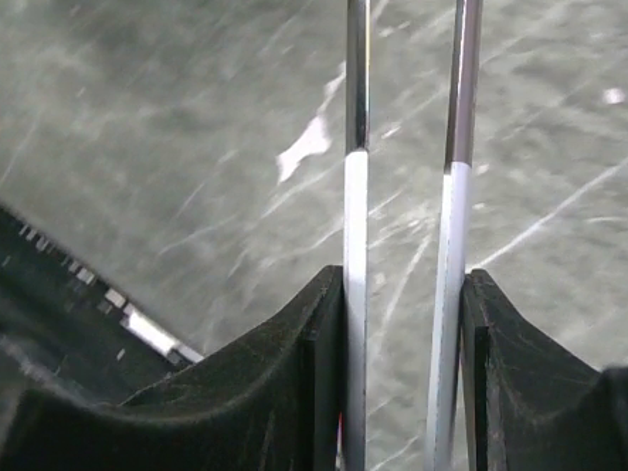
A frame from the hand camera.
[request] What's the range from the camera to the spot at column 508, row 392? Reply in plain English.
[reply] It's roughly 3.0 inches from the lens.
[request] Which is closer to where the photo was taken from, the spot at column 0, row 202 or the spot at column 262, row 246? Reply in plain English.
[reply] Looks like the spot at column 262, row 246.
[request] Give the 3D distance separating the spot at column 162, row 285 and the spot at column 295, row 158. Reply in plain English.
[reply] About 4.1 inches apart.
